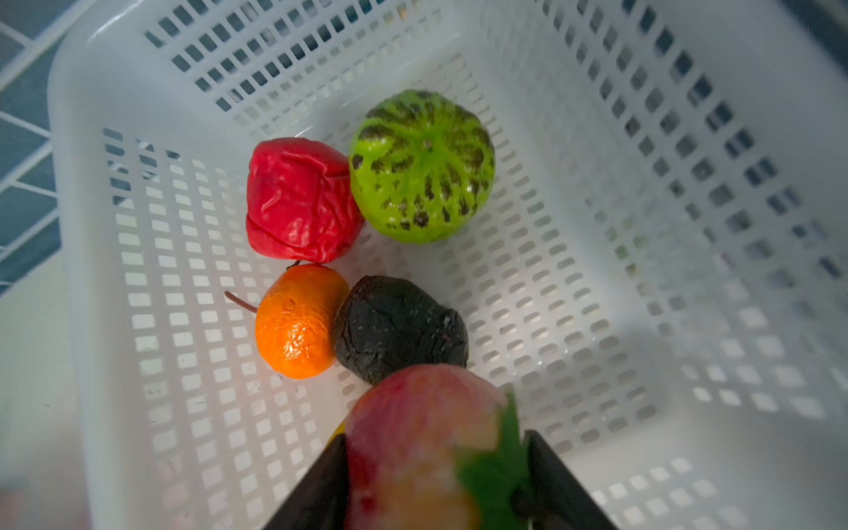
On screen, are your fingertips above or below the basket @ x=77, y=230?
Below

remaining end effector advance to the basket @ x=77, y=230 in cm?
About 6.4 cm

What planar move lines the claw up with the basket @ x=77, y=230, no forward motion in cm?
15.9 cm left, then 4.4 cm up

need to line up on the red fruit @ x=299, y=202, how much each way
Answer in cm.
6.8 cm left, then 4.8 cm up

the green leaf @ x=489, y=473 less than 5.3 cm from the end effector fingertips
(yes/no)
Yes

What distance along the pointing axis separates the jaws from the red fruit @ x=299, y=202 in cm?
About 9.3 cm

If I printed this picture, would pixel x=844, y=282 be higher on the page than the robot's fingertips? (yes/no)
Yes

